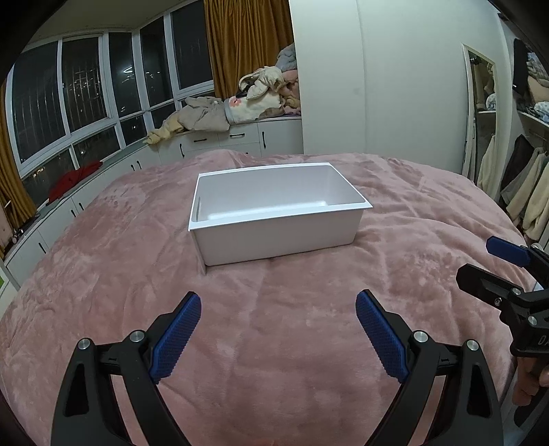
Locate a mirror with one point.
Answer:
(480, 113)

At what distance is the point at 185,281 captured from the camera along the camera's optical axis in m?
0.32

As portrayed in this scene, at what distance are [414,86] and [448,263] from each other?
1.23 metres

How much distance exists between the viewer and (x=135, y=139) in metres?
2.03

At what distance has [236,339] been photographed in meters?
0.25

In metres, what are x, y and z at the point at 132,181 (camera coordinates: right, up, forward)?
(-0.655, 0.250, 0.778)

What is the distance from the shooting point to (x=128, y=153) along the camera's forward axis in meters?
1.48

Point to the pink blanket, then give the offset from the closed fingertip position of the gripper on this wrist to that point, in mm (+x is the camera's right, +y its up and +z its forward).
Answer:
(275, 326), offset (-2, -86, 134)

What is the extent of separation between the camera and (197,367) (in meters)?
0.21

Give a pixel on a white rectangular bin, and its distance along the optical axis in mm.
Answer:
(278, 233), 333 mm

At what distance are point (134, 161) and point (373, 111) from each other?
192.0 cm

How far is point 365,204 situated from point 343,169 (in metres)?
0.33

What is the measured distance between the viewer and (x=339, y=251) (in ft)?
1.20

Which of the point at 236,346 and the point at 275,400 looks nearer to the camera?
the point at 275,400

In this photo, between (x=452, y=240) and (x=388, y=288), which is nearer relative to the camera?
(x=388, y=288)

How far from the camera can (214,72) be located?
160.3cm

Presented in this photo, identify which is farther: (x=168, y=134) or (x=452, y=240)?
(x=168, y=134)

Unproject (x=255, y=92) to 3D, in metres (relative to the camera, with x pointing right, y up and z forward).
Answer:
(-0.156, 1.056, 1.277)

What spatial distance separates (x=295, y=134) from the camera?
1.49m

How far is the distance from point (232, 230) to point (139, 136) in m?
2.78
